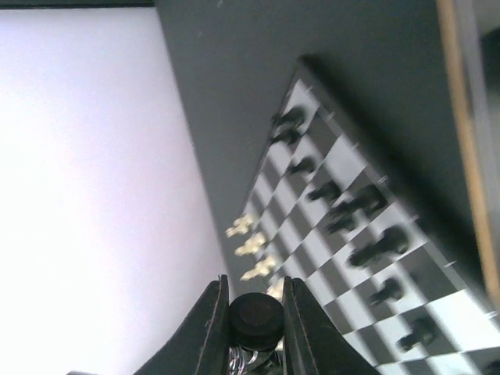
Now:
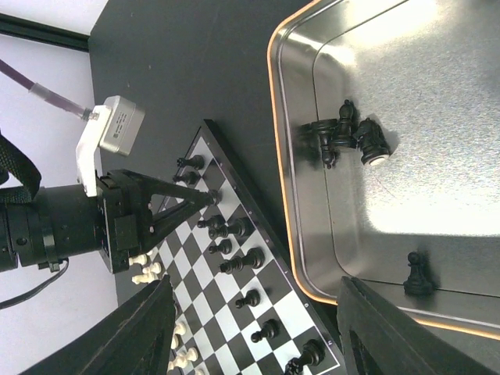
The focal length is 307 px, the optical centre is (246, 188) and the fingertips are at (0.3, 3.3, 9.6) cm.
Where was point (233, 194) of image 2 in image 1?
[354, 152]
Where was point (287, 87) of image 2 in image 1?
out of view
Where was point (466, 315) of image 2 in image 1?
out of view
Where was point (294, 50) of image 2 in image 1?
out of view
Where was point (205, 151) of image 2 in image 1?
[306, 99]
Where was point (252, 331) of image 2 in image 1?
[397, 333]
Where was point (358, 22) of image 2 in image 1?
out of view
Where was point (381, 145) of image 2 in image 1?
out of view
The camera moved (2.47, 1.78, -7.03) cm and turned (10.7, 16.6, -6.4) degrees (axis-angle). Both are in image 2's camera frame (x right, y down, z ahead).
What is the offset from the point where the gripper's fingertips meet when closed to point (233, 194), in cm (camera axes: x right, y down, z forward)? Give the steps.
Match in image 1: (354, 152)
Lens distortion: small
With the camera's turn undone = (354, 152) rotated by (-10.7, -16.6, 6.4) degrees = (261, 217)
Disparity in x = 261 − 233 = 28 px
Pixels from centre = 261 − 246 = 15 px
Depth = (focal length × move right − pixels from centre × move ahead) / disparity = (307 × 2.47 − 15 × (-7.03)) / 28 = (758.29 − (-105.45)) / 28 = 863.74 / 28 = 30.8 cm
Right of the camera = (x − centre x) × depth / focal length = (233 − 246) × 30.8 / 307 = -1.3 cm
Down from the camera = (y − centre y) × depth / focal length = (194 − 188) × 30.8 / 307 = 0.6 cm
Offset = (right, down, depth) − fingertips = (-1.3, 0.6, 30.8) − (0.3, 3.3, 9.6) = (-1.6, -2.7, 21.2) cm
Would the fingertips close on that exact spot? no
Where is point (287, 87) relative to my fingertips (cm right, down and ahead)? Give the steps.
Match in image 1: out of view, so can't triangulate
Depth ≈ 21.5 cm
Right of the camera = (x − centre x) × depth / focal length = (287 − 246) × 21.5 / 307 = 2.9 cm
Down from the camera = (y − centre y) × depth / focal length = (87 − 188) × 21.5 / 307 = -7.1 cm
Offset = (right, down, depth) − fingertips = (2.9, -7.1, 21.5) − (0.3, 3.3, 9.6) = (2.6, -10.4, 11.9) cm
Would the fingertips close on that exact spot? no
